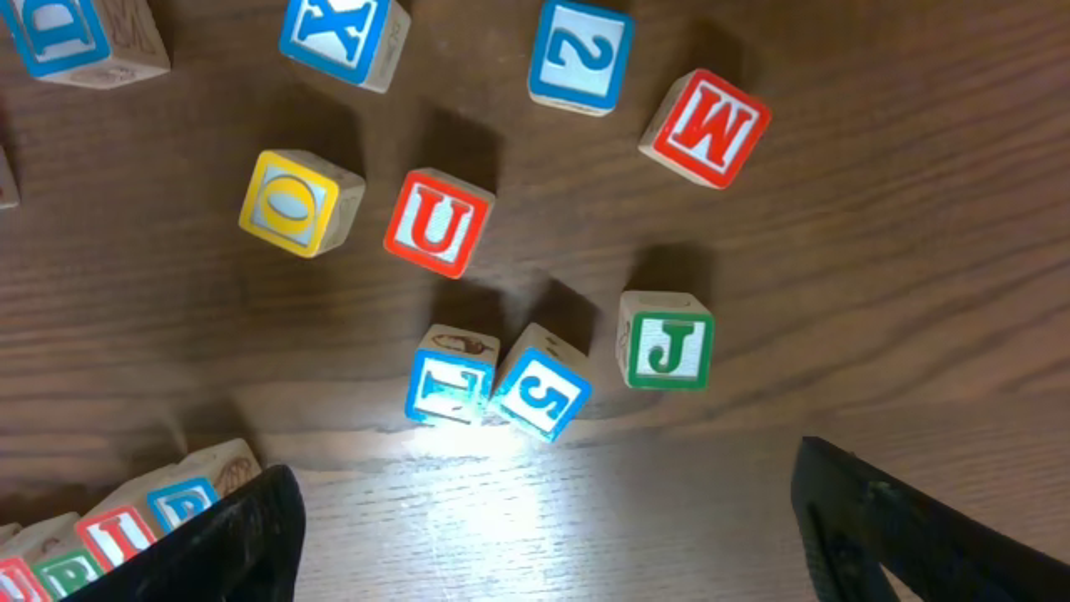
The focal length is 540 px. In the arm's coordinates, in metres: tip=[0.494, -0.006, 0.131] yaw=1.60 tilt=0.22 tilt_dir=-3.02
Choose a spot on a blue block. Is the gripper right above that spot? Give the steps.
Blue block: pixel (544, 393)
Spot straight below the gripper: (538, 313)
Offset right in the image: about 0.003 m
Offset up in the image: about -0.024 m
Image right, in the arm's axes = (cos(yaw), sin(yaw)) = (cos(1.60), sin(1.60)) = (-0.029, 1.000)
Image up, in the arm's axes = (-sin(yaw), cos(yaw)) = (-1.000, -0.029)
Move = offset right * image right + offset up * image up = 0.003 * (-0.029, 1.000) + (-0.024) * (-1.000, -0.029) = (0.024, 0.004) m
Target = tip + move = (0.494, -0.006) + (0.024, 0.004) = (0.518, -0.002) m
Length of the move = sqrt(0.024^2 + 0.004^2) = 0.024 m
Lined up (within 0.02 m)? 0.024 >= 0.02, so no
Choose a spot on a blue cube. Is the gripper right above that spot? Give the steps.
Blue cube: pixel (343, 35)
Spot straight below the gripper: (538, 313)
Offset right in the image: about -0.063 m
Offset up in the image: about 0.100 m
Image right, in the arm's axes = (cos(yaw), sin(yaw)) = (cos(1.60), sin(1.60)) = (-0.029, 1.000)
Image up, in the arm's axes = (-sin(yaw), cos(yaw)) = (-1.000, -0.029)
Move = offset right * image right + offset up * image up = -0.063 * (-0.029, 1.000) + 0.100 * (-1.000, -0.029) = (-0.098, -0.066) m
Target = tip + move = (0.494, -0.006) + (-0.098, -0.066) = (0.396, -0.072) m
Length of the move = sqrt((-0.098)^2 + (-0.066)^2) = 0.118 m
Lined up (within 0.02 m)? 0.118 >= 0.02, so no
